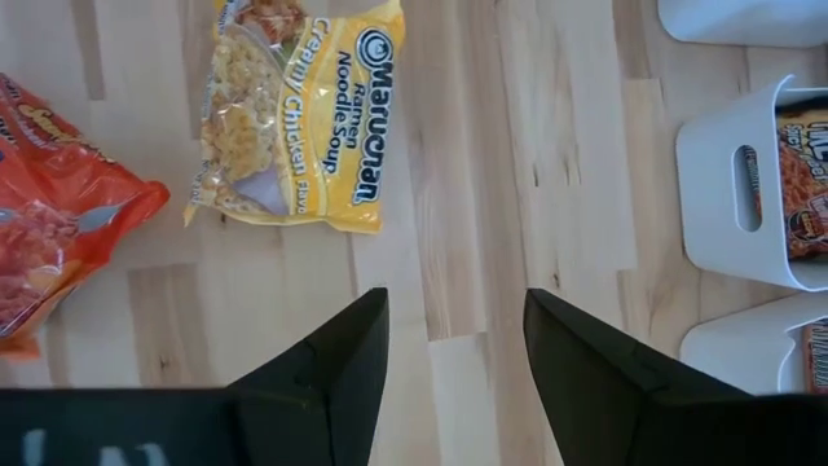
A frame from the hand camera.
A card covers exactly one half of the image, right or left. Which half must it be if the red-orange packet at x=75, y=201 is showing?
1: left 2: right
2
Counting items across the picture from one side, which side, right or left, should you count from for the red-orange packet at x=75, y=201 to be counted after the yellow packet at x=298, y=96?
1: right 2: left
1
